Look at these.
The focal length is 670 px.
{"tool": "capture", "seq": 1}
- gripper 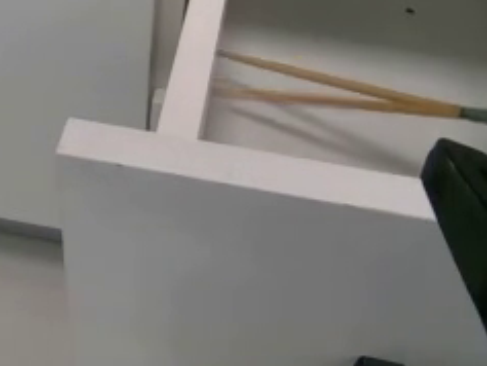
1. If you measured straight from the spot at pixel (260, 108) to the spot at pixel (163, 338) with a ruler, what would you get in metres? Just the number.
0.20
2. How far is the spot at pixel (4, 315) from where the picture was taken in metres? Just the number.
0.65
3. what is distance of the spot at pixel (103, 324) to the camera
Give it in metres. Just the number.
0.29
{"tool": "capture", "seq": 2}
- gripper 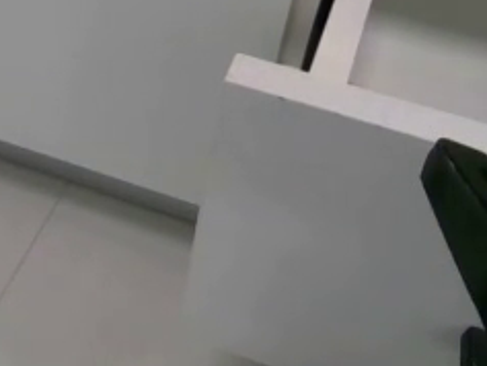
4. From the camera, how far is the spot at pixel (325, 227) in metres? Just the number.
0.27
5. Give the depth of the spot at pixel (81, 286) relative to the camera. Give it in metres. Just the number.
0.70
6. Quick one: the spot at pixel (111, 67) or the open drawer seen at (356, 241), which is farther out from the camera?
spot at pixel (111, 67)
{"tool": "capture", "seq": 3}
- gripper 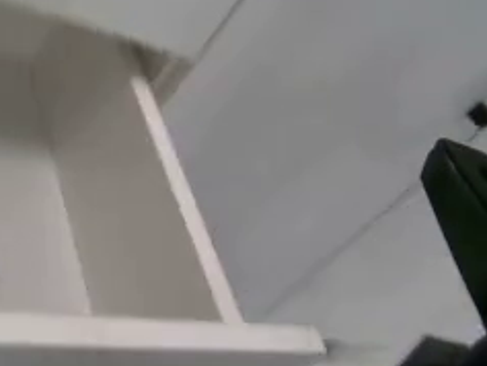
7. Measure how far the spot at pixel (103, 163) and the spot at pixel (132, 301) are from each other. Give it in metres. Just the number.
0.12
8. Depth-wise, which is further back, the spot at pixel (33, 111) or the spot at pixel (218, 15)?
spot at pixel (33, 111)
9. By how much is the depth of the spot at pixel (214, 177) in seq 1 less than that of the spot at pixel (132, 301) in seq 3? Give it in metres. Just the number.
0.27
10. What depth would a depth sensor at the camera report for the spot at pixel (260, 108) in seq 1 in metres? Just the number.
0.46
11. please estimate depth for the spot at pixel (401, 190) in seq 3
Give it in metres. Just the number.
0.81
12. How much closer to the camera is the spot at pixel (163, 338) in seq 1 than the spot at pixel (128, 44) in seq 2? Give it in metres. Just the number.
0.26
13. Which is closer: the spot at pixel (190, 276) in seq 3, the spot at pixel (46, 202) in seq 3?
spot at pixel (190, 276) in seq 3
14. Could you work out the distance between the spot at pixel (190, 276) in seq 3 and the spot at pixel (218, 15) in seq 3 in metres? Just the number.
0.19
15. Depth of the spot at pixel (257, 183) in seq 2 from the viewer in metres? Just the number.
0.26
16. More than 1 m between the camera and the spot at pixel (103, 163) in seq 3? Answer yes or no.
no
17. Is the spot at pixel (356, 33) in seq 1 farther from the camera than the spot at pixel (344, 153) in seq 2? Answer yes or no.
yes
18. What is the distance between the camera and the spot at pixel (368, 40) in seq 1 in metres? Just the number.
0.53
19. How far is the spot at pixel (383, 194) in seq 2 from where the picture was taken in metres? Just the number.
0.25
